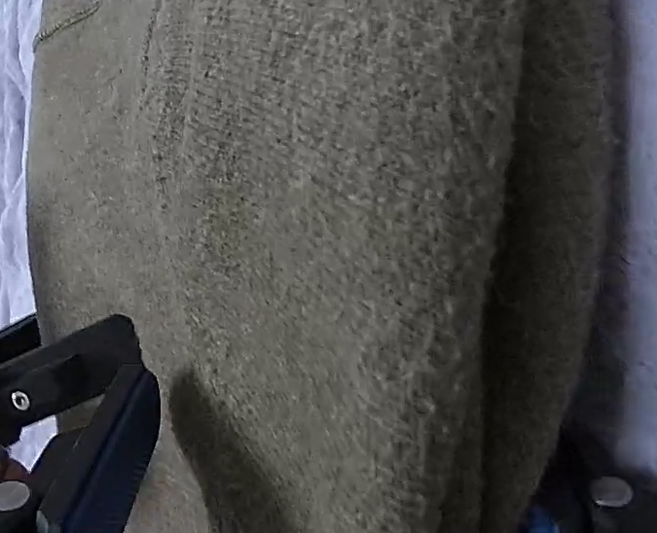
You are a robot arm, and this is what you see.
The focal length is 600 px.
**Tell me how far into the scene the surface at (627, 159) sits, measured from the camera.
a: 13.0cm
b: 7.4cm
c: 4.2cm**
b

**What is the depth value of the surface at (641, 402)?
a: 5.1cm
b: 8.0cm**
b

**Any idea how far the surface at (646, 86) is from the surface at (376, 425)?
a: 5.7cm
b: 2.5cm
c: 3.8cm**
a

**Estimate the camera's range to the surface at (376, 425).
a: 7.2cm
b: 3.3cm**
a

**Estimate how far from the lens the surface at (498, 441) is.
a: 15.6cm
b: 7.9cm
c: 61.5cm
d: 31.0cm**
b

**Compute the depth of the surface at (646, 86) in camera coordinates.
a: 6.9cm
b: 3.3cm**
a

